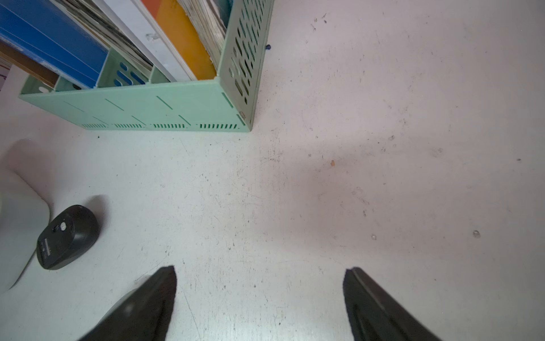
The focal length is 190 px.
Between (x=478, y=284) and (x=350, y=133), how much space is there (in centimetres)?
15.6

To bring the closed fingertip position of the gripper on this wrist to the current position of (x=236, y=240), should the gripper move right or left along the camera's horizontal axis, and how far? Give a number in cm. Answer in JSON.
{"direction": "left", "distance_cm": 3.1}

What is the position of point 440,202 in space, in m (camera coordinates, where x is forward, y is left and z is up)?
(0.173, -0.161, -0.027)

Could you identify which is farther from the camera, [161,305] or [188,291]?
[188,291]

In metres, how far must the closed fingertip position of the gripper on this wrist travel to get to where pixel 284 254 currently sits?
0.110

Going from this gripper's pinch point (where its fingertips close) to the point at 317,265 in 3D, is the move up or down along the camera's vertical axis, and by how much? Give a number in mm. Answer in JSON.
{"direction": "down", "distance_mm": 36}

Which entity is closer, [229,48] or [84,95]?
[229,48]

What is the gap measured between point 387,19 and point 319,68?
100 millimetres

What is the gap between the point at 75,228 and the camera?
0.813 ft

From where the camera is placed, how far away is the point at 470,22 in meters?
0.210

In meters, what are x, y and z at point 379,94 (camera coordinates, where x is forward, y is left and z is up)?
(0.216, -0.132, 0.081)

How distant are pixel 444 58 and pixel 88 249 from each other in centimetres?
50.4

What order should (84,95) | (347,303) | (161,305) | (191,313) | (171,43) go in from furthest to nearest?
1. (84,95)
2. (191,313)
3. (171,43)
4. (347,303)
5. (161,305)

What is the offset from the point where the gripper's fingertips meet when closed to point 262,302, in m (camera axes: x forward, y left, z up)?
(0.097, 0.001, -0.073)

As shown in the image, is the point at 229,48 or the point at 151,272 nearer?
the point at 229,48

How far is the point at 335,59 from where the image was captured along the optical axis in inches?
9.63

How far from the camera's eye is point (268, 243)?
0.206 meters

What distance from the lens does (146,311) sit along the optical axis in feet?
0.235

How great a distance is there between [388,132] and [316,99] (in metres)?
0.087

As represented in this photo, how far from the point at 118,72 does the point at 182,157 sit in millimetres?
126

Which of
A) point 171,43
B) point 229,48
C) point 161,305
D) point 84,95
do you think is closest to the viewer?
point 161,305

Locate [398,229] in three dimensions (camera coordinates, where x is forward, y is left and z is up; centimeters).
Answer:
(17.7, -12.6, -5.1)

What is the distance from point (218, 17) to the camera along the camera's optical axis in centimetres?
16.7

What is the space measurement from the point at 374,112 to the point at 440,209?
0.108m

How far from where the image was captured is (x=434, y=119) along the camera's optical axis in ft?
0.635

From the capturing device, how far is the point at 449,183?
0.575 ft

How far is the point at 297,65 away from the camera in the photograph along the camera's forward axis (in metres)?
0.258
